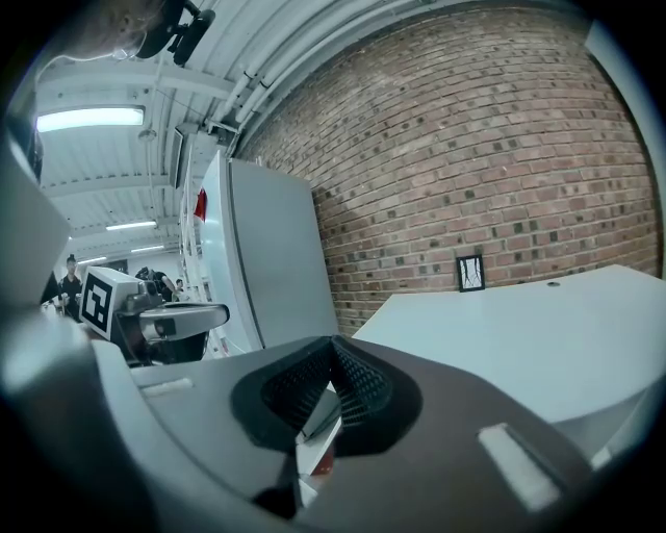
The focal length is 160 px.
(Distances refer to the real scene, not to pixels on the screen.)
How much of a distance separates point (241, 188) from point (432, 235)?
0.850 m

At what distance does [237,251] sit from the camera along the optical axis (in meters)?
0.540

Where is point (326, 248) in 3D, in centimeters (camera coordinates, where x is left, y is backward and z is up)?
(4.7, -101.6, 7.6)

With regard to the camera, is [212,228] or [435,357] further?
[212,228]

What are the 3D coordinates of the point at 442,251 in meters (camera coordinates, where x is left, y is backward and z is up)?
(-0.489, -0.619, 0.038)

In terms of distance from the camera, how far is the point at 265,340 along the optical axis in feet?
1.884

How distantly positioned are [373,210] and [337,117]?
2.240 ft

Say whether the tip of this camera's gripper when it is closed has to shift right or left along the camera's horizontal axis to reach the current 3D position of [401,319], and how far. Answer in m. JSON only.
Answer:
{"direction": "right", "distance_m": 0.250}

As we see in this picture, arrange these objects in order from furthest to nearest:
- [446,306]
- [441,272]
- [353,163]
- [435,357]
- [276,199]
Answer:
[353,163]
[276,199]
[441,272]
[446,306]
[435,357]

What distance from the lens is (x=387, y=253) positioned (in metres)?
0.780

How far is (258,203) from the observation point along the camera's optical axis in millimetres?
628

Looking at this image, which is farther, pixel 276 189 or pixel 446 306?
pixel 276 189

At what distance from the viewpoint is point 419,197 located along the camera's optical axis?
25.23 inches

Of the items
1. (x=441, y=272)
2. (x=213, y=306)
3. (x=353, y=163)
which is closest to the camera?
(x=213, y=306)

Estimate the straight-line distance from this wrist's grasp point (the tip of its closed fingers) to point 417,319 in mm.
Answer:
502

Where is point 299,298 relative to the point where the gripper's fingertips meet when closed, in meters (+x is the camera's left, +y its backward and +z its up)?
(0.162, -0.644, -0.136)

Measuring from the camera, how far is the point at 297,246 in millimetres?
786

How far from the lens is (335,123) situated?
81.8cm

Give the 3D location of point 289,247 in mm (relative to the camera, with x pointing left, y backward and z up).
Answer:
(213, -745, 62)

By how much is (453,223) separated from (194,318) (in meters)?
0.832

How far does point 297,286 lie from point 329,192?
60.5 centimetres

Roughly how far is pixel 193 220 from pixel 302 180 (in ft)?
2.465

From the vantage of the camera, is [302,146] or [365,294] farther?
[302,146]

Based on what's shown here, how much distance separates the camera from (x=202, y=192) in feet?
1.964

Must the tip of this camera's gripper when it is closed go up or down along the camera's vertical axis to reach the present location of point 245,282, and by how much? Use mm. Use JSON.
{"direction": "down", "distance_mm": 34}

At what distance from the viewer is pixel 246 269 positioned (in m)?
0.552

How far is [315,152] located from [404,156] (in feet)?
1.969
